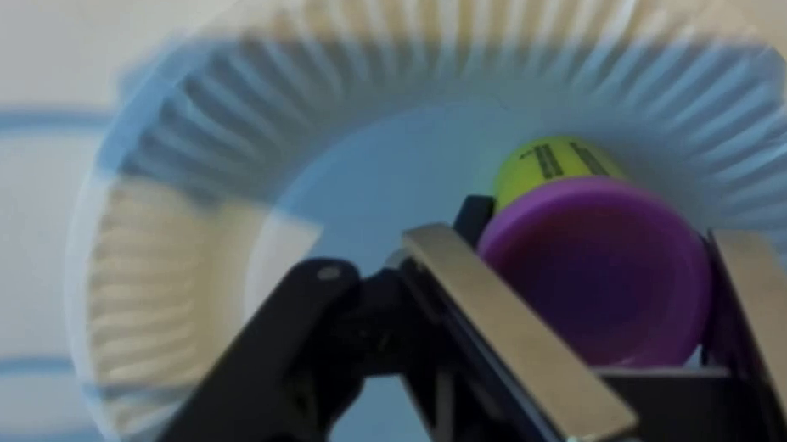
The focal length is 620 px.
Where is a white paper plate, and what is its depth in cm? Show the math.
Location: (315, 126)
Opposite edges: (71, 240), (784, 65)
Size in pixels = √((784 − 71)² + (240 − 65)²) = 734 px
Real size ≈ 19.2 cm
Distance = focal length × real size / size in pixels = 620 × 19.2 / 734 = 16.2 cm
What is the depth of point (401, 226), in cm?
18.2
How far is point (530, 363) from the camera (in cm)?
8.3
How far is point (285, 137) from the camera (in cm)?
16.8
